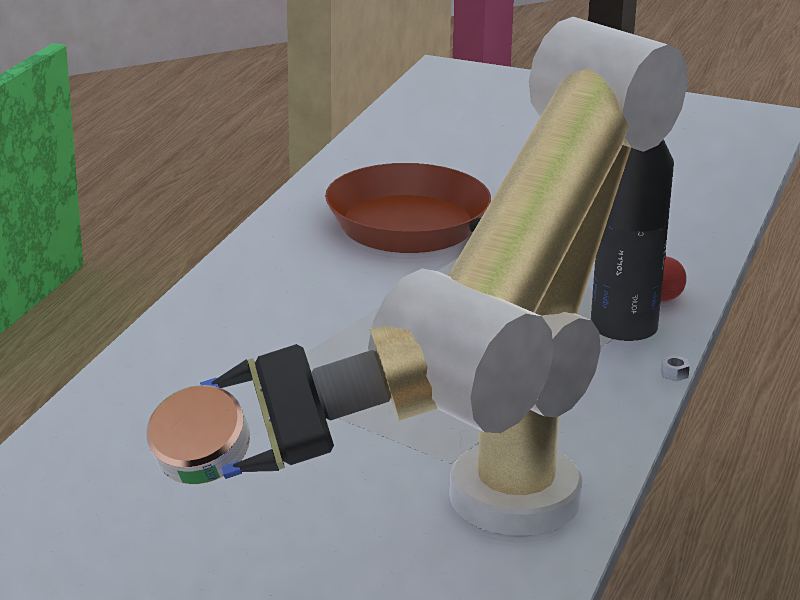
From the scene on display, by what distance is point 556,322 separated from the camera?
174.9cm

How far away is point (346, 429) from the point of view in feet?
6.64

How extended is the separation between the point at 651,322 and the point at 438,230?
1.143ft

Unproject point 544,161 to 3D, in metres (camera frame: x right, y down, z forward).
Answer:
(0.135, -0.129, 1.616)

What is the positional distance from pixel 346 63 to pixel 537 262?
82.53 inches

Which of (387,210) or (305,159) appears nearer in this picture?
(387,210)

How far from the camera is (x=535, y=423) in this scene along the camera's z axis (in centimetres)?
180.8

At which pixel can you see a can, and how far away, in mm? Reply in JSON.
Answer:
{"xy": [197, 434], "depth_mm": 1471}

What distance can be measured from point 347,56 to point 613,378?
1.60 metres

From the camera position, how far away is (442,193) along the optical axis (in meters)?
2.59

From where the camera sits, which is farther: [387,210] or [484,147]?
[484,147]

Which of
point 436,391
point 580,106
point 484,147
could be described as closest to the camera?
point 436,391

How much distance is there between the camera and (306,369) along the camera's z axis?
150.0 cm

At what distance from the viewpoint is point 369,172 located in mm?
2590

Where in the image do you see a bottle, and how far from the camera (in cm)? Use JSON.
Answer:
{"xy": [634, 249], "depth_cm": 216.0}

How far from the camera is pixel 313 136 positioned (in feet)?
11.76

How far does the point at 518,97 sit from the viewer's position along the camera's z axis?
2.98 m

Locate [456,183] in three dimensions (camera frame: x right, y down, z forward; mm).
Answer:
(84, -173, 2580)

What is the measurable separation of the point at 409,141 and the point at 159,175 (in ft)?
5.48
